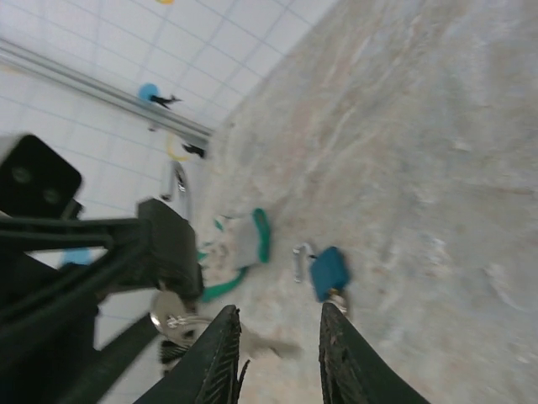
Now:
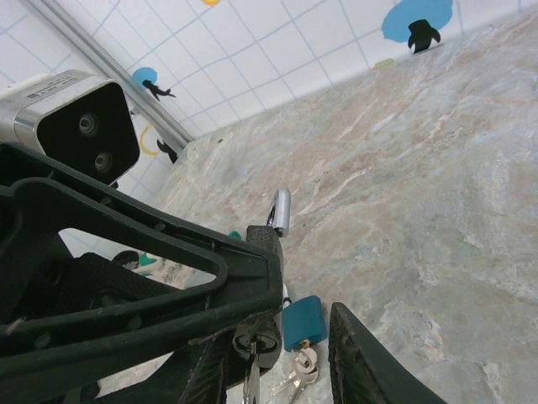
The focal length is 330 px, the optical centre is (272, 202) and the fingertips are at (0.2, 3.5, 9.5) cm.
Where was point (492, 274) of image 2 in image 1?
[484, 174]
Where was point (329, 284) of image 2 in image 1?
[344, 231]
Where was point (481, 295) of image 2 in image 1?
[476, 199]
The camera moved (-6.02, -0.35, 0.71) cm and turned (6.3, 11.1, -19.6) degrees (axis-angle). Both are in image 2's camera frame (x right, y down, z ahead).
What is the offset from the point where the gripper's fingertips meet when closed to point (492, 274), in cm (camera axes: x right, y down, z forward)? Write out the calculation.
Match in image 1: (484, 174)
Lens distortion: small
Corrected for the turn = (484, 174) rotated by (-6.3, -11.1, 19.6) degrees = (397, 267)
Shift in x = 397 - 492 = -95 px
Pixels from centre = 397 - 272 = 125 px
Depth = (focal length · move right - pixels from centre · move ahead) / shift = (330 · (-6.02) - 125 · 0.71) / (-95) = (-1986.6 - 88.75) / (-95) = -2075.35 / (-95) = 21.8 cm
Right of the camera ≈ 14.7 cm
Down from the camera ≈ 4.9 cm
From the fingertips = (right, down, depth) - fingertips = (14.7, 4.9, 21.8) - (0.2, 3.5, 9.5) = (14.5, 1.4, 12.3) cm
Between the fingers? no
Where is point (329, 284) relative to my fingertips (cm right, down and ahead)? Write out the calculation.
Match in image 1: (344, 231)
Lens distortion: small
Corrected for the turn = (344, 231) rotated by (-6.3, -11.1, 19.6) degrees = (261, 278)
Shift in x = 261 - 329 = -68 px
Pixels from centre = 261 - 272 = -11 px
Depth = (focal length · move right - pixels from centre · move ahead) / shift = (330 · (-6.02) - (-11) · 0.71) / (-68) = (-1986.6 - (-7.81)) / (-68) = -1978.79 / (-68) = 29.1 cm
Right of the camera = (x - centre x) · depth / focal length = (329 - 272) · 29.1 / 330 = 5.0 cm
Down from the camera = (y - centre y) · depth / focal length = (284 - 202) · 29.1 / 330 = 7.2 cm
From the fingertips = (right, down, depth) - fingertips = (5.0, 7.2, 29.1) - (0.2, 3.5, 9.5) = (4.8, 3.7, 19.6) cm
Between the fingers? no
